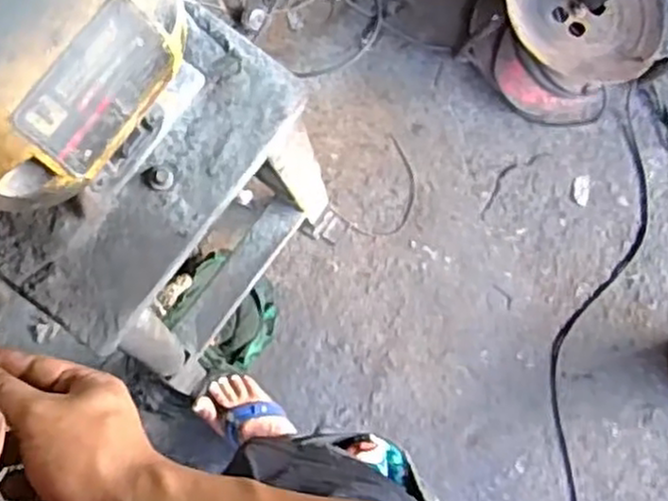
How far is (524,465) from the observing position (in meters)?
1.40

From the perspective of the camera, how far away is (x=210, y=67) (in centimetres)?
55.4

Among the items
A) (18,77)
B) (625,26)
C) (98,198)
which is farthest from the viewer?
(625,26)

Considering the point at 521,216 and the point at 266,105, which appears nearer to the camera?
the point at 266,105

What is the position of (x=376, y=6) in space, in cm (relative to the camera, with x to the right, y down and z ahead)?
(7.6, -46.6, 140.3)

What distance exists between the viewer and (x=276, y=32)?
138.8 cm

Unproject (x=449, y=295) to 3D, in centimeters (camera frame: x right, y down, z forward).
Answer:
(20.3, 7.7, 139.2)

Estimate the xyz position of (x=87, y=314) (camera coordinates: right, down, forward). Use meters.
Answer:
(-0.178, 0.045, 0.525)

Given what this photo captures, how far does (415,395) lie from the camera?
4.502ft

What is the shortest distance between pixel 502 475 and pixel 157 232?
103.8 centimetres

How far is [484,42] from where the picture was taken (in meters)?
1.37

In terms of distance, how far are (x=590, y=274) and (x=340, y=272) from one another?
18.15 inches

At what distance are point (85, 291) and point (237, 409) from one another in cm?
78.0

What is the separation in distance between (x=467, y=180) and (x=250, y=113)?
0.91 metres

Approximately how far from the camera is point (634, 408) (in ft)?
4.62

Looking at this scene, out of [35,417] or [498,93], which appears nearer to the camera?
[35,417]

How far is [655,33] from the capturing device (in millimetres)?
1311

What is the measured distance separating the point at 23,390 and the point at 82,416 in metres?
0.04

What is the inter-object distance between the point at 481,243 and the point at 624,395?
365 millimetres

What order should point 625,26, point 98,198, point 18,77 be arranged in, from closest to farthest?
point 18,77 → point 98,198 → point 625,26

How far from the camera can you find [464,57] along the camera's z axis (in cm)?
140.1

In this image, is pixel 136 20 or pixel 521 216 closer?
pixel 136 20

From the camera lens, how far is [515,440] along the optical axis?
1398 millimetres
